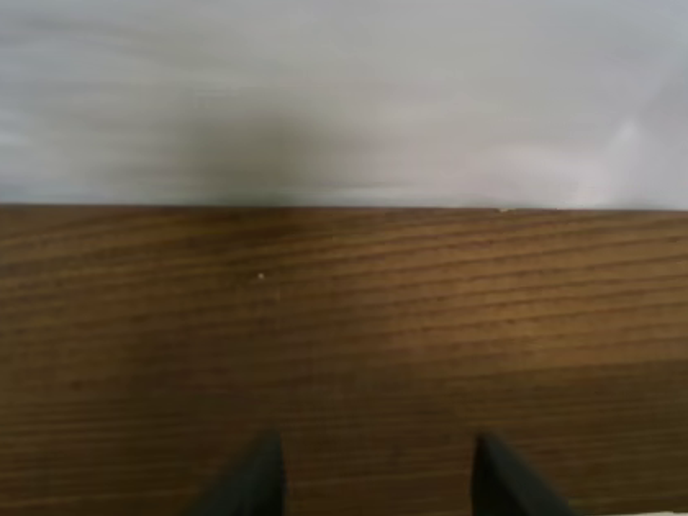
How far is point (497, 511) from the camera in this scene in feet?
0.22

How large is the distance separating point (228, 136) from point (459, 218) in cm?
11.1

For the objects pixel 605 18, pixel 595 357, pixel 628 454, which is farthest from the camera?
pixel 595 357

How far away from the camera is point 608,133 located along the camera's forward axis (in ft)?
0.71

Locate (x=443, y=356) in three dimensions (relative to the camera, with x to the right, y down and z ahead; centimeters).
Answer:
(4.1, 4.0, 21.5)

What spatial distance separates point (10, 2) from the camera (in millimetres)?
168

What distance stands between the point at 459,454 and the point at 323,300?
82 mm

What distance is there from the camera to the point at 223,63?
18.7cm

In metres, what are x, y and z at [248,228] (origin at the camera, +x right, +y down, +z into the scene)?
(-0.043, -0.013, 0.245)

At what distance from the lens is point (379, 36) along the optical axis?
0.18 m

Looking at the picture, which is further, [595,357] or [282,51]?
[595,357]

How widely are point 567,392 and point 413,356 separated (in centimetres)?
6.4

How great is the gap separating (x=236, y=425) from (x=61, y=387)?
0.07m

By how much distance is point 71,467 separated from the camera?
190 millimetres

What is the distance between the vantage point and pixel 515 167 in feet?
0.76

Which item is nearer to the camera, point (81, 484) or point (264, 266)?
point (81, 484)

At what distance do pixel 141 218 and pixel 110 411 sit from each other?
0.09 metres

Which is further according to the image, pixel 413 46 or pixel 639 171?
pixel 639 171

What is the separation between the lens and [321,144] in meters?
0.22

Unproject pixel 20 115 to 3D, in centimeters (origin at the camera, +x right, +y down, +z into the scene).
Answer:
(-12.2, -5.4, 20.7)

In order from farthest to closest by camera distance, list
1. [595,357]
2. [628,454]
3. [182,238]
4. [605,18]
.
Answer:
1. [182,238]
2. [595,357]
3. [628,454]
4. [605,18]

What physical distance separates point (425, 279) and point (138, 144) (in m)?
0.13

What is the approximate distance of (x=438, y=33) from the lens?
0.585 feet
